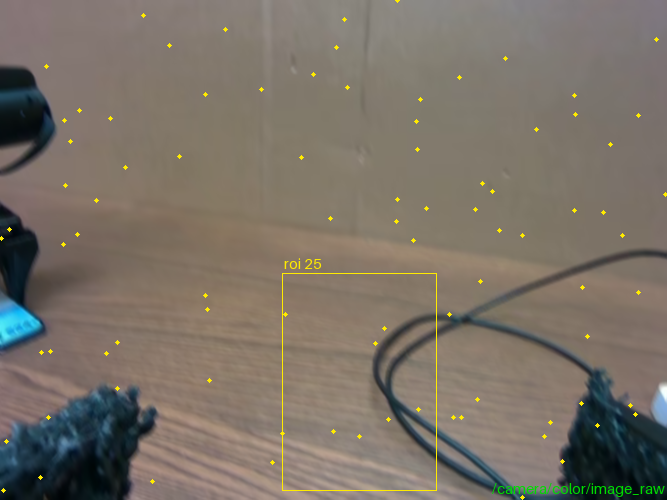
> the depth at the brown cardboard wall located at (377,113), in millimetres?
About 590 mm.
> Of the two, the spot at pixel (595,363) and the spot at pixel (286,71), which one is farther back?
The spot at pixel (286,71).
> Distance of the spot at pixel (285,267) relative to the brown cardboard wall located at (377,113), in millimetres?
About 235 mm.
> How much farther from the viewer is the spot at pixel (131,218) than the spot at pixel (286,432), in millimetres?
About 366 mm.
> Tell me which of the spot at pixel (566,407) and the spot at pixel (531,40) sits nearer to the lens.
The spot at pixel (566,407).
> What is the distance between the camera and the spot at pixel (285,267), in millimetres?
About 565 mm.
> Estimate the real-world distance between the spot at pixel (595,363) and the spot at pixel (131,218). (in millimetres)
About 639 mm.
